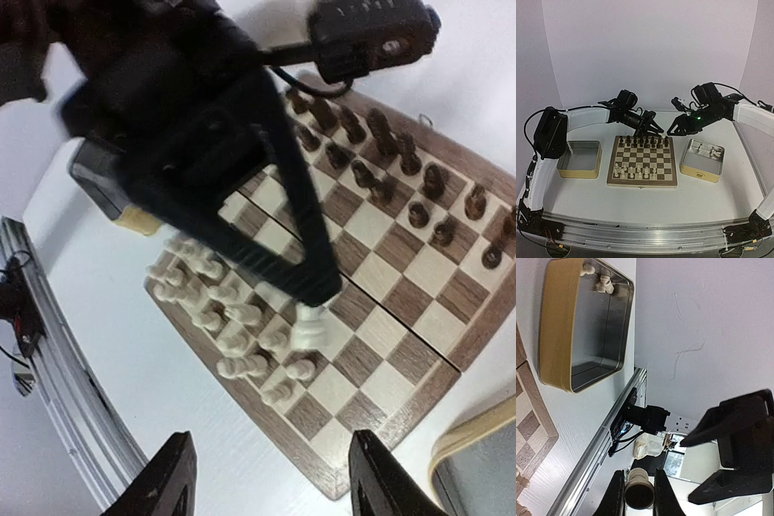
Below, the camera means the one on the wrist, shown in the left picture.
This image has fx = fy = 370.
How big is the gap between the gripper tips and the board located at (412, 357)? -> 189 millimetres
